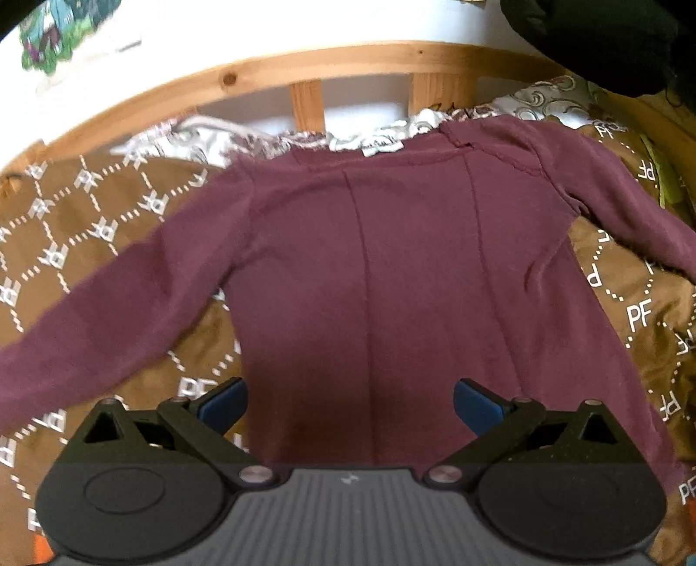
How much is the distance from the spot at pixel column 357, row 192 to the wooden bed rail at column 305, row 65, in millimeters?
=> Best guess: 246 millimetres.
the brown patterned bedspread at column 87, row 218 vs the wooden bed rail at column 305, row 65, which is further away
=> The wooden bed rail sits farther back.
Between the spot at pixel column 155, row 426 and the spot at pixel column 493, row 72, which is further from where the shot was taken?
=> the spot at pixel column 493, row 72
Distance from camera to the spot at pixel column 262, row 247: does it exceed 500 millimetres?
=> no
what is distance between the spot at pixel column 122, row 373 and the brown patterned bedspread at column 87, row 218
Use millimeters.
=> Looks like 193 millimetres.
How far does the spot at pixel column 298, row 407 lie from the point of view of this shot, in millimeters?
=> The spot at pixel column 298, row 407 sits about 237 millimetres away.
Please report the distance between the lens and the spot at pixel column 357, row 192. Use millimeters.
=> That's 319 millimetres.
The spot at pixel column 122, row 373 or the spot at pixel column 99, row 228, which one's closer?
=> The spot at pixel column 122, row 373.
